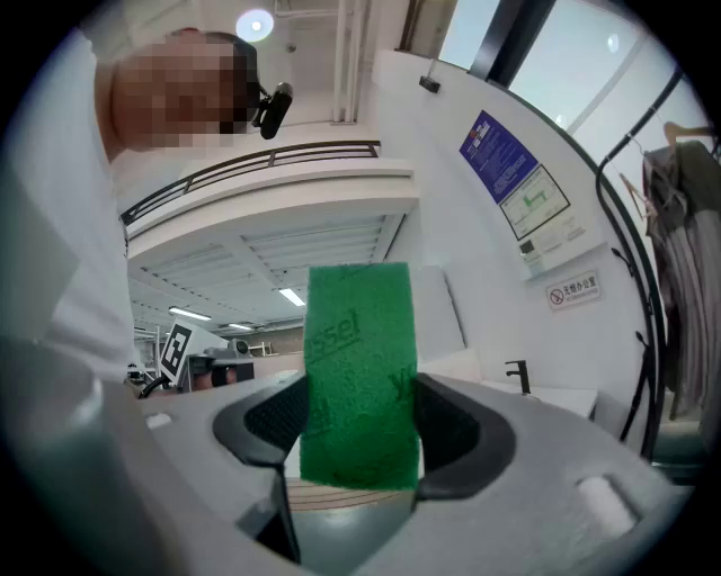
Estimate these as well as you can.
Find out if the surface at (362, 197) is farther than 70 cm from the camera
yep

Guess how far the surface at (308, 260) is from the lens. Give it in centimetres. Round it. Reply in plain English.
Along the camera's viewing axis, the surface at (308, 260) is 269 cm out.

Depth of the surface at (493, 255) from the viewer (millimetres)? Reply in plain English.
The surface at (493, 255) sits 835 mm from the camera.

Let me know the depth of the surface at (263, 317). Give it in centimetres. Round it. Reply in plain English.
The z-distance from the camera to the surface at (263, 317) is 513 cm.

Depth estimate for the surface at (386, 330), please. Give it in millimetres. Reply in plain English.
The distance between the lens and the surface at (386, 330) is 97 mm.

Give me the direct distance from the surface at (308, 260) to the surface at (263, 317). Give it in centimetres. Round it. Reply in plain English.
As the crow flies, the surface at (308, 260) to the surface at (263, 317) is 368 cm.

